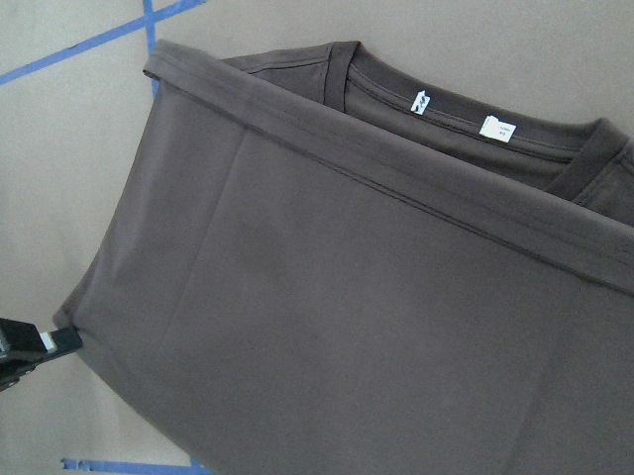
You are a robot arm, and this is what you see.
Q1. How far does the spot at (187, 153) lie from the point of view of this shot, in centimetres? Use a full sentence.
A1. The z-distance from the camera to the spot at (187, 153) is 38.1 cm.

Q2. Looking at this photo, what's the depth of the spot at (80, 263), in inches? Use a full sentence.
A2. The z-distance from the camera to the spot at (80, 263) is 16.8 in.

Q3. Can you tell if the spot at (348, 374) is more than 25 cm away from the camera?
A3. Yes.

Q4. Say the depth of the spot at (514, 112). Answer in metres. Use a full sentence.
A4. Looking through the camera, the spot at (514, 112) is about 0.292 m away.

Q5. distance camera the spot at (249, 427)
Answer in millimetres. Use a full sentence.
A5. From the viewpoint of this photo, the spot at (249, 427) is 354 mm away.

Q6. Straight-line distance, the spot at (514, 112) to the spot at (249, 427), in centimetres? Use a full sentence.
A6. A straight line from the spot at (514, 112) to the spot at (249, 427) would be 29.6 cm long.

